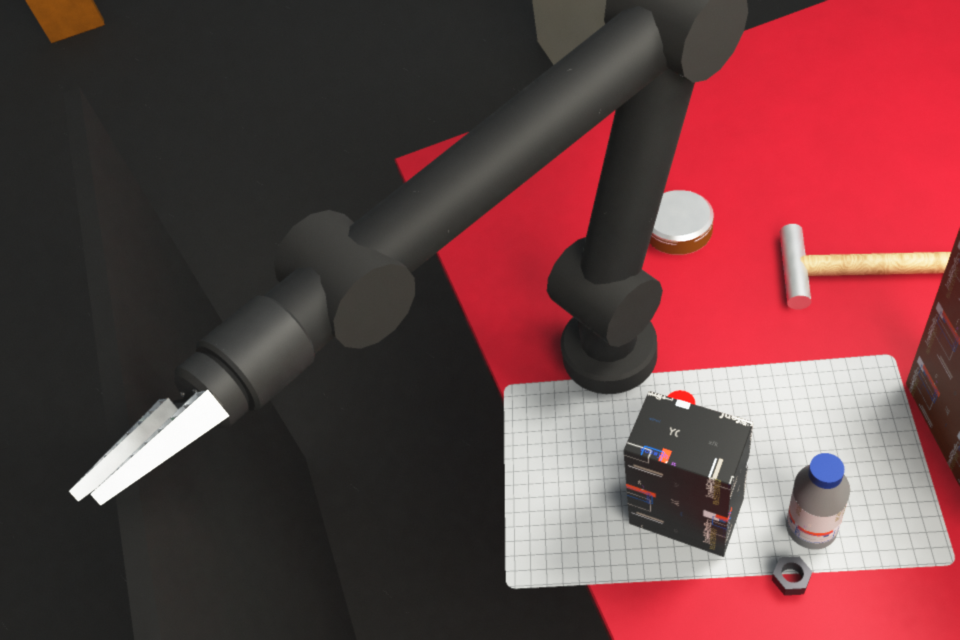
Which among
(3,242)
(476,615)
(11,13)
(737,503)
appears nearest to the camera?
(737,503)

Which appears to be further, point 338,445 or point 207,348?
point 338,445

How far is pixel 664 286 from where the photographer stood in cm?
119.3

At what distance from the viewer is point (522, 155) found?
0.82 metres

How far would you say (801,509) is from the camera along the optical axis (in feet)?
3.02

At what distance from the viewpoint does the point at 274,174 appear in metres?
2.40

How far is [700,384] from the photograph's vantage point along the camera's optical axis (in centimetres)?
110.2

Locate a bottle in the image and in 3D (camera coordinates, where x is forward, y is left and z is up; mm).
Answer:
[818, 502], at (899, -311, -168)

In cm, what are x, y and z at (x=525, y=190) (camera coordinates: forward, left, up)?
(132.7, -6.2, 17.6)

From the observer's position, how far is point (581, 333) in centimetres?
108.6

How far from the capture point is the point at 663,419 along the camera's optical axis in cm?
90.3

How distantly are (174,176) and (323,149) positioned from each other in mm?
384

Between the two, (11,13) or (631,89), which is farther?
(11,13)

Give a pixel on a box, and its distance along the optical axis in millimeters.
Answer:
(687, 471), 870 millimeters

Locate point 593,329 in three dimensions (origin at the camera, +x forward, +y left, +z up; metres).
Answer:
(1.026, -0.119, -0.010)

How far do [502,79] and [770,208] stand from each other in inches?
53.62

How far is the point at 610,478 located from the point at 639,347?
15.4cm

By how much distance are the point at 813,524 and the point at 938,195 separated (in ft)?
1.69

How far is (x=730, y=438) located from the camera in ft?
2.89
